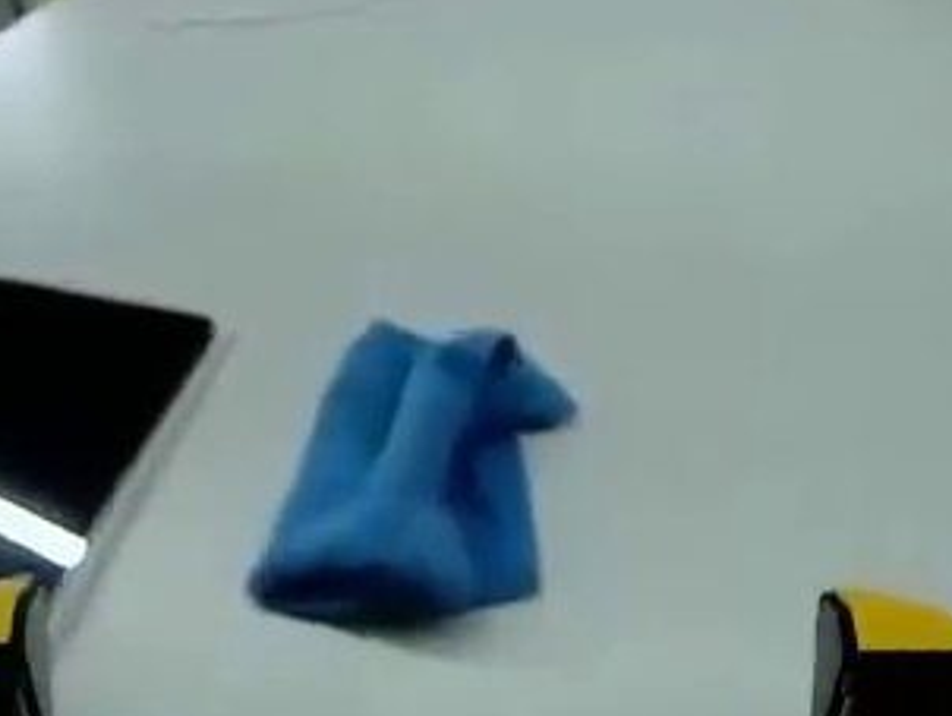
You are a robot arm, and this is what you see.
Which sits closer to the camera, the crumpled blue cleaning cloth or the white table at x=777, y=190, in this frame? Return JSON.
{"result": "crumpled blue cleaning cloth"}
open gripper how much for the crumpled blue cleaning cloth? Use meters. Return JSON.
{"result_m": 0.07}
